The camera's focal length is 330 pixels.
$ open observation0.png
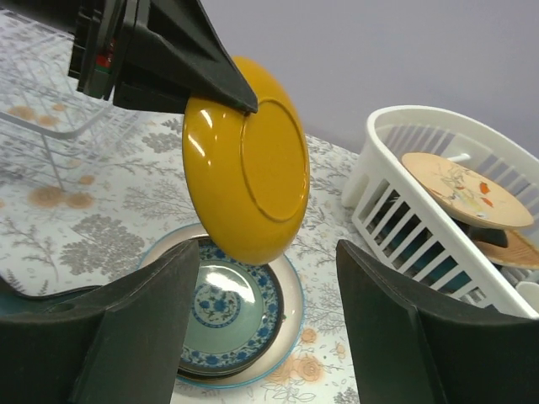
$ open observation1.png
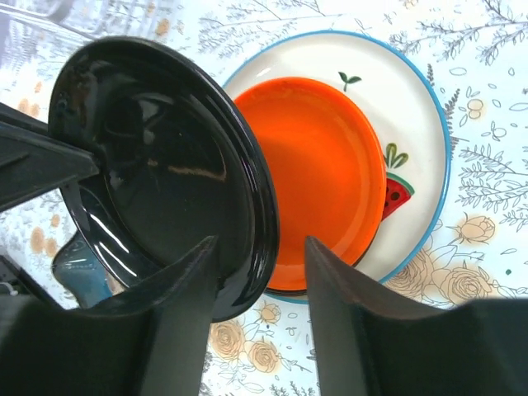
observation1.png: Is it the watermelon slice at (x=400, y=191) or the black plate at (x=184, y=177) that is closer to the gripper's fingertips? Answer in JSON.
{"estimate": "black plate"}

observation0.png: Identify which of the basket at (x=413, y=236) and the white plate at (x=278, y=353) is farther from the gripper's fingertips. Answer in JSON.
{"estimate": "basket"}

